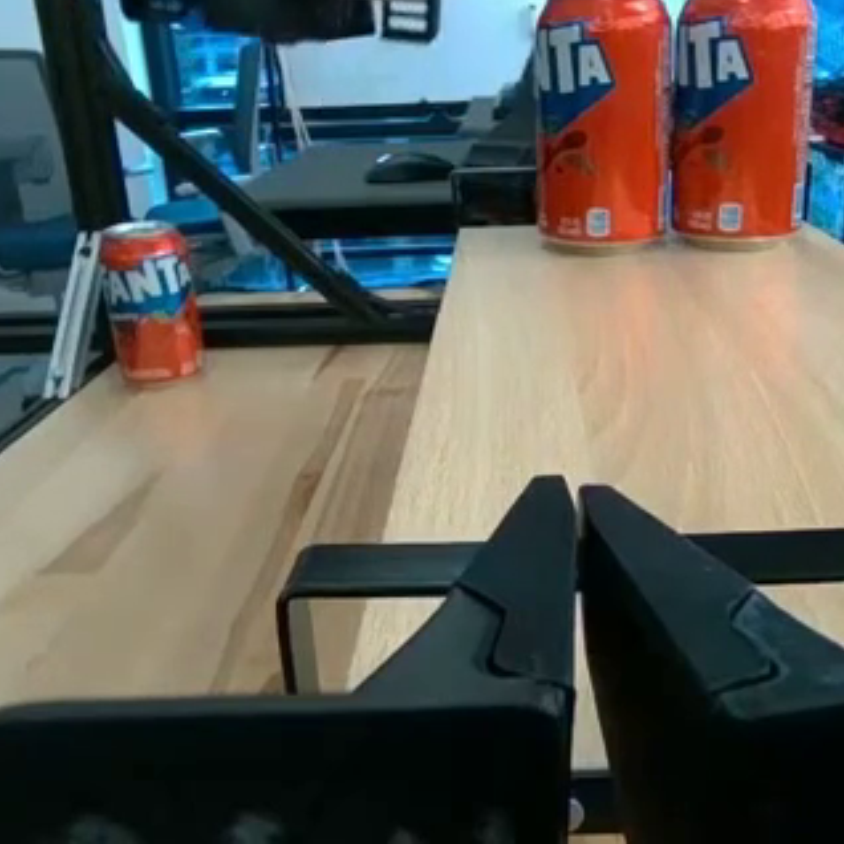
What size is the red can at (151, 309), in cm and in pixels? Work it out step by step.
Actual size ≈ 12.8 cm
Edges: (139, 220), (162, 378)
Apparent size = sqrt((162 - 139)^2 + (378 - 220)^2) = 160 px
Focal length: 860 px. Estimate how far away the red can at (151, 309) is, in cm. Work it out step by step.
Distance = focal length * actual size / apparent size = 860 * 12.8 / 160 = 68.8 cm
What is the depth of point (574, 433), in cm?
23.1
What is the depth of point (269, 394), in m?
0.66
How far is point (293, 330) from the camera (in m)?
0.78
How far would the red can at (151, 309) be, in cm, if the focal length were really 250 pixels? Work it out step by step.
Distance = focal length * actual size / apparent size = 250 * 12.8 / 160 = 20.0 cm
